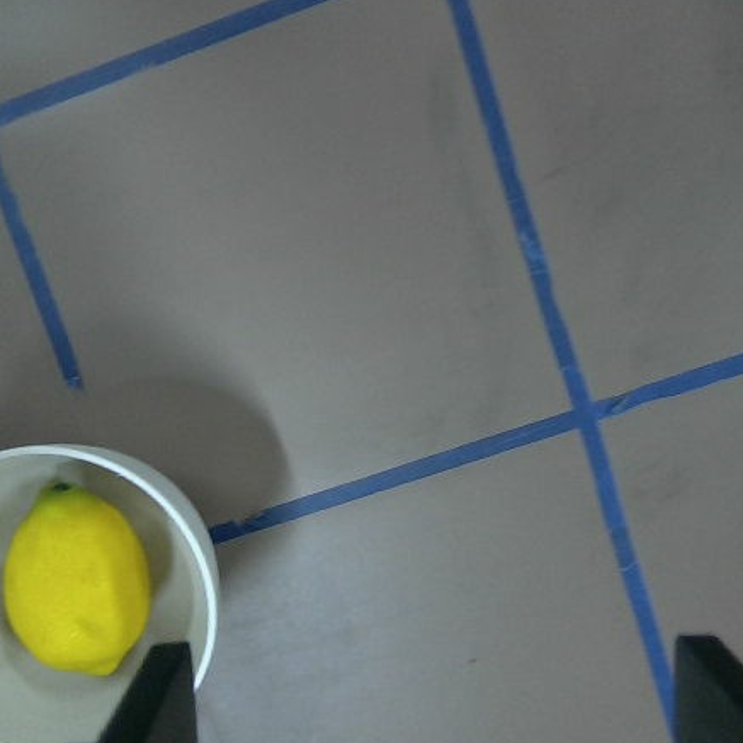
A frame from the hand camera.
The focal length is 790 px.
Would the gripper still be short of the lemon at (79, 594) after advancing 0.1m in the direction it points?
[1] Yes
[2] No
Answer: 1
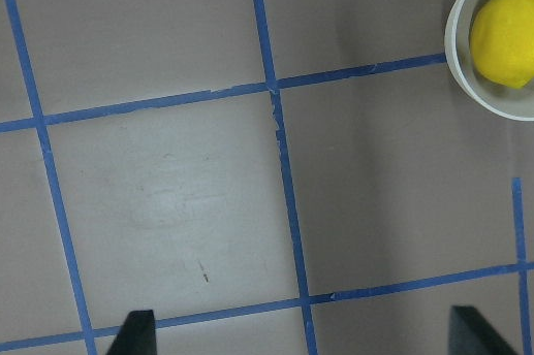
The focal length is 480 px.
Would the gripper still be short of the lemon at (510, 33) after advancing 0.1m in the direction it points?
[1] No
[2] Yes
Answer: 2
